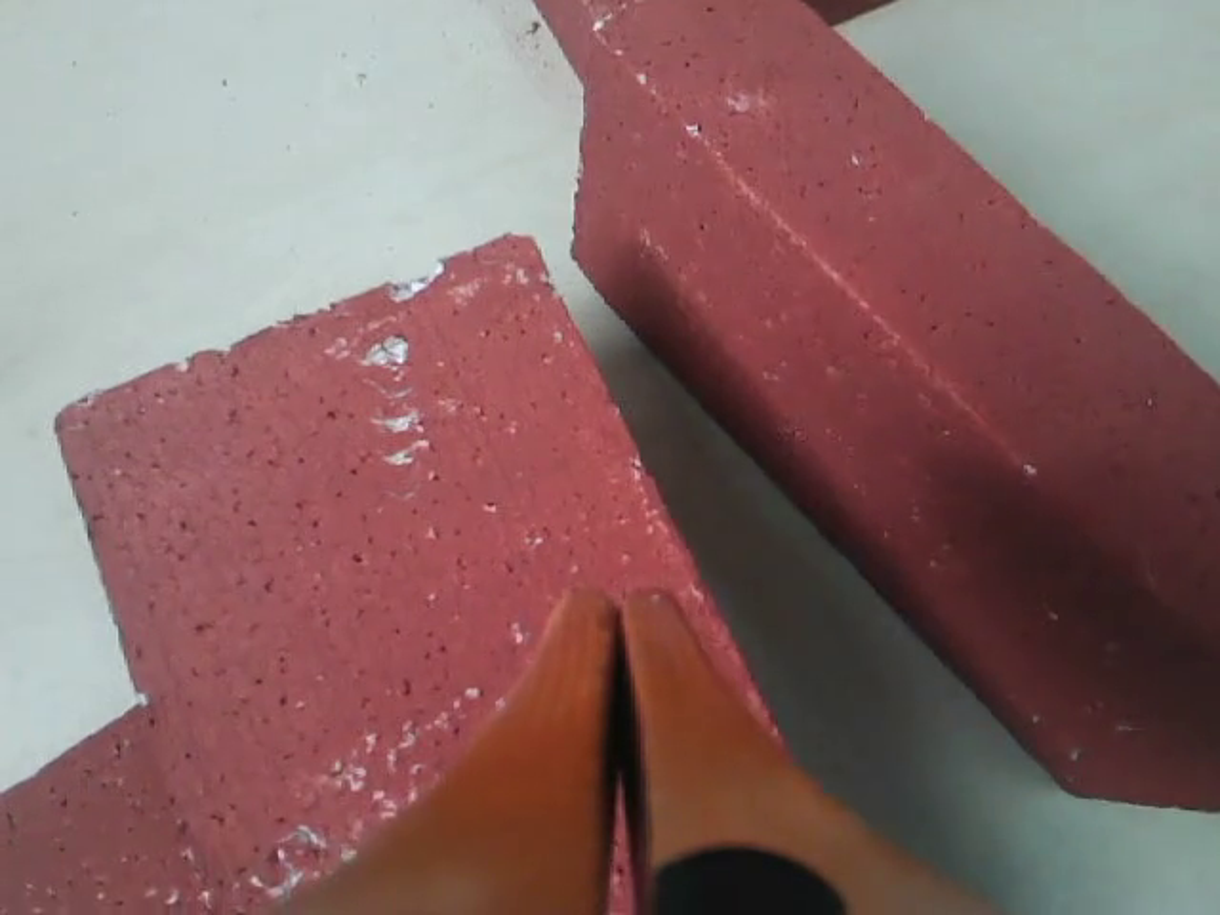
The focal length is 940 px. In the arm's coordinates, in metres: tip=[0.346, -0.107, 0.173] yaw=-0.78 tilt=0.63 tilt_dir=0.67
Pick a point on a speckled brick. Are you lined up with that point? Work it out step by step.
Speckled brick: at (365, 553)
Going straight down, the gripper lands at: (562, 668)
Offset right in the image ≈ -0.047 m
Offset up in the image ≈ 0.025 m
Image right, in the arm's axes = (cos(yaw), sin(yaw)) = (cos(-0.78), sin(-0.78)) = (0.711, -0.703)
Image up, in the arm's axes = (-sin(yaw), cos(yaw)) = (0.703, 0.711)
Move = offset right · image right + offset up · image up = -0.047 · (0.711, -0.703) + 0.025 · (0.703, 0.711) = (-0.016, 0.051) m
Target = tip + move = (0.346, -0.107) + (-0.016, 0.051) = (0.330, -0.056) m
Length of the move = √((-0.016)² + 0.051²) = 0.053 m
Lined up (within 0.02 m)? 0.053 ≥ 0.02, so no
